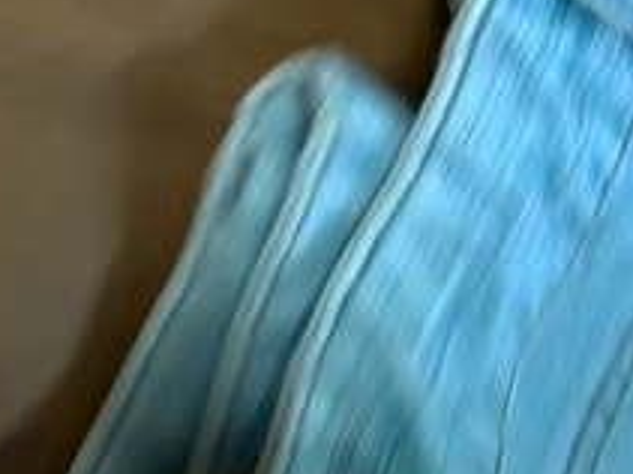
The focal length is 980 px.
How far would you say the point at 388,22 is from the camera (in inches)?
7.19

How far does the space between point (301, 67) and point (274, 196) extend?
2.3 cm

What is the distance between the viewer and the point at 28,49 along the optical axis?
138 millimetres

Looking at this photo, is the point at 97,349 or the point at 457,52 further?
the point at 457,52

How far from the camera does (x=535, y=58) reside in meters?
0.195

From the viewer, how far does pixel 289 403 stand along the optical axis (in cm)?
15.3

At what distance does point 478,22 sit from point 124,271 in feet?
0.267

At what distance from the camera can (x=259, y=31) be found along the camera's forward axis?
16.4cm

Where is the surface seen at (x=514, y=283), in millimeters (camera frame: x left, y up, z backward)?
(-35, -9, -190)

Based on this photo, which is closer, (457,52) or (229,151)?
(229,151)

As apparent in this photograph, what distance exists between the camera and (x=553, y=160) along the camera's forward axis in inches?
7.78

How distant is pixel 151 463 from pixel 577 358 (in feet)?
0.309

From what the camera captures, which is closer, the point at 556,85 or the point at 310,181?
the point at 310,181

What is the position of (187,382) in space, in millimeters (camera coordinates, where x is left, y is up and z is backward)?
(20, -22, -150)

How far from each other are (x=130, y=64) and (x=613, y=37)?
0.105 metres

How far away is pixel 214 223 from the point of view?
0.511ft

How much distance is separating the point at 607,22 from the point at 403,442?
0.315 feet

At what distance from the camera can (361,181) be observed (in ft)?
0.549

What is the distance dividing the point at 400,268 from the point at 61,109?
6.3 cm

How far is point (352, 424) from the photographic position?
0.159 meters

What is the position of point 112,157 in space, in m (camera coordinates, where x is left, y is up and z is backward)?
(0.031, 0.012, -0.146)
